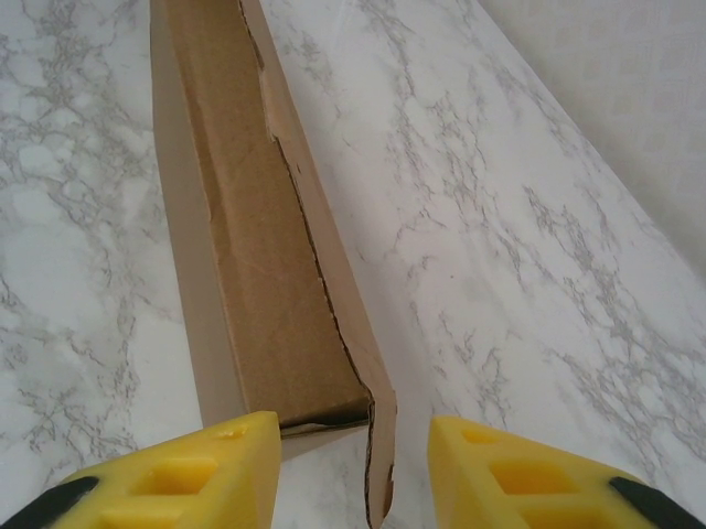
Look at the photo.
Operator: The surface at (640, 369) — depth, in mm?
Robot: Approx. 426 mm
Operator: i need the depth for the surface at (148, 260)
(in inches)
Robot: Approx. 12.5 in
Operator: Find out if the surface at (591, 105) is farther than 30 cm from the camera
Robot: Yes
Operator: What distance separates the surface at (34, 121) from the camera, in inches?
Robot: Approx. 13.4 in
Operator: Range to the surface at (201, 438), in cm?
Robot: Approx. 7.7 cm
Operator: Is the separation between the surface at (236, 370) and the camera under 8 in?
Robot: Yes
